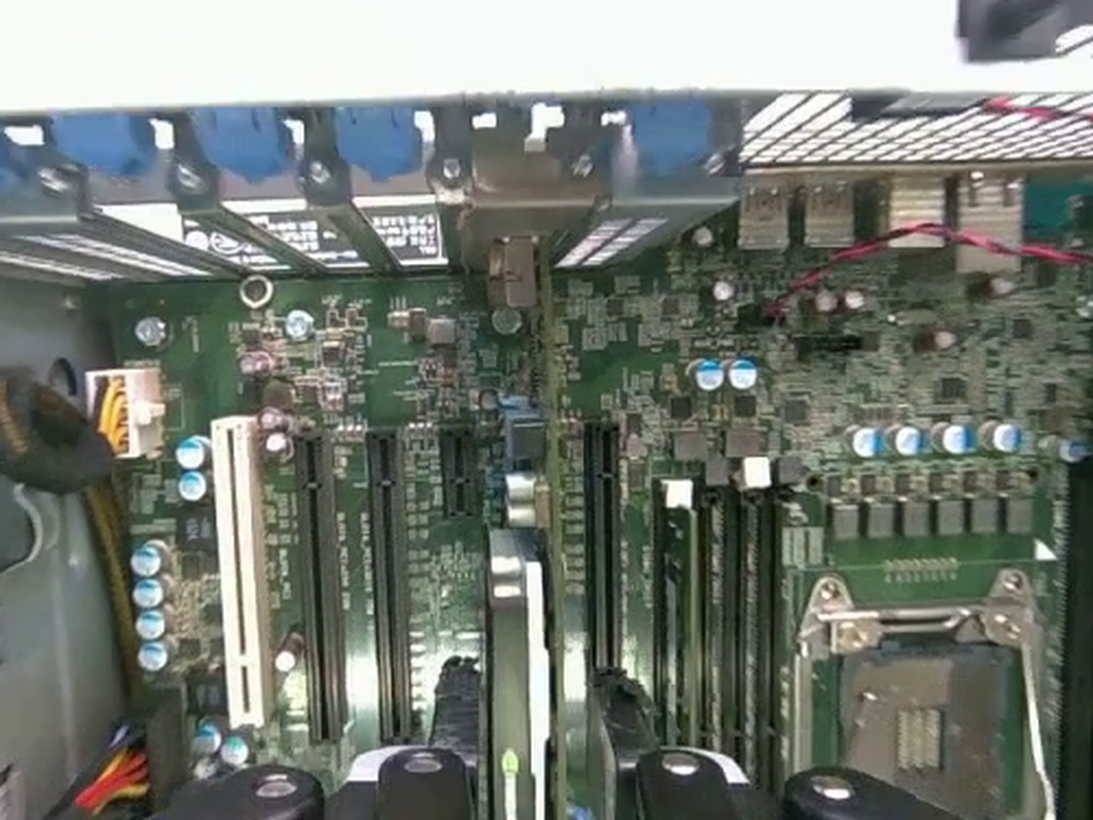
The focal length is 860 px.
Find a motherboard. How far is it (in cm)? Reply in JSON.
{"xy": [785, 471], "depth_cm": 23.1}
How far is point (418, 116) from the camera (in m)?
0.128
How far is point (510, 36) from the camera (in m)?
0.092
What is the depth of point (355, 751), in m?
0.253
